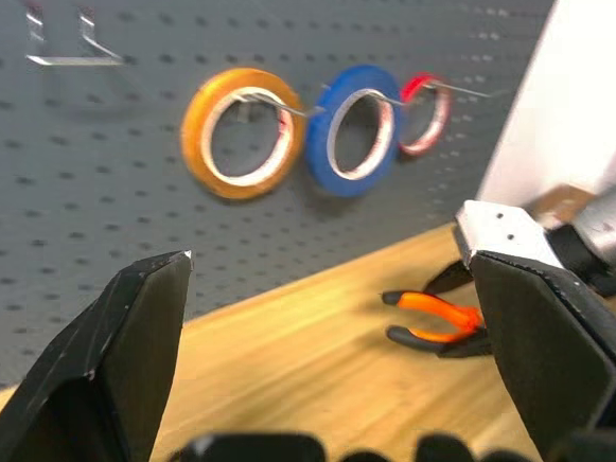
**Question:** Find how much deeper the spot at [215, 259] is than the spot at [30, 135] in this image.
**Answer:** approximately 151 mm

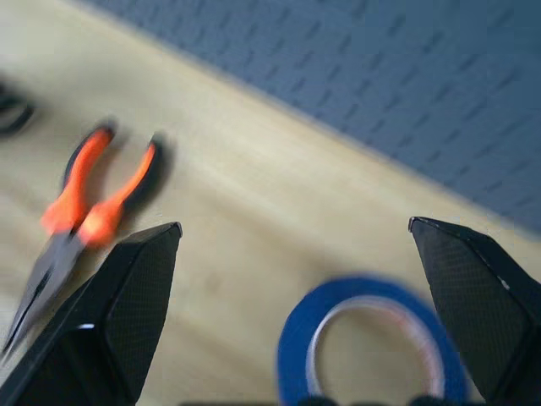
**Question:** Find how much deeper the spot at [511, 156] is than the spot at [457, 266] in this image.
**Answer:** approximately 121 mm

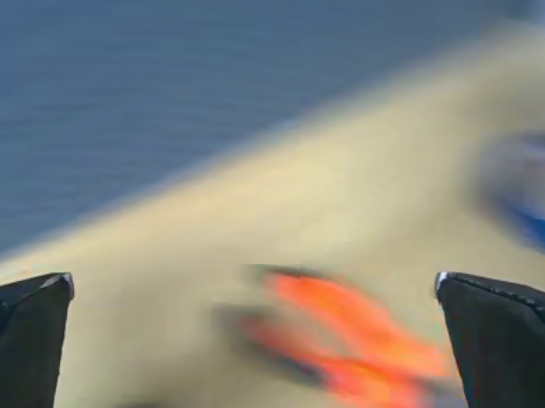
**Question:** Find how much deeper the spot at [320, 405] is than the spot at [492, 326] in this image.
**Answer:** approximately 203 mm

